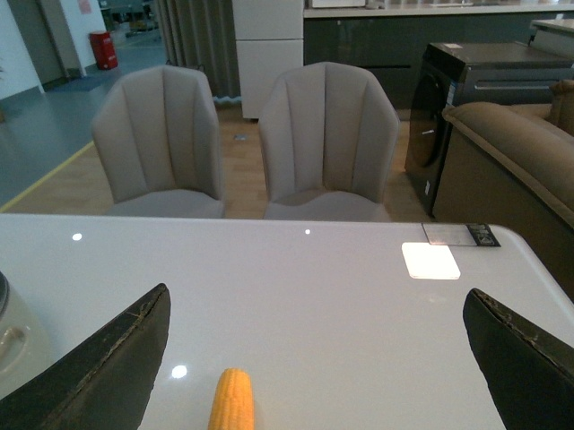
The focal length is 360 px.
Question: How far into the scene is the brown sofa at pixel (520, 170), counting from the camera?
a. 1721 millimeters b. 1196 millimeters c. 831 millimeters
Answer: b

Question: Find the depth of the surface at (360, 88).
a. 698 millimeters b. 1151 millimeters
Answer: b

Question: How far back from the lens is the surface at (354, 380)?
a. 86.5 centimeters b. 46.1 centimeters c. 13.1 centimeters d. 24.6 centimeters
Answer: b

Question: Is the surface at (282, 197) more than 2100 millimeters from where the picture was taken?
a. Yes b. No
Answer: b

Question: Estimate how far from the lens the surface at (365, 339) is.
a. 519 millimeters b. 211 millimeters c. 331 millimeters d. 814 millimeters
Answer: a

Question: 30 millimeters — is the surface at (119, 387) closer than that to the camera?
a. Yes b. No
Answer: b

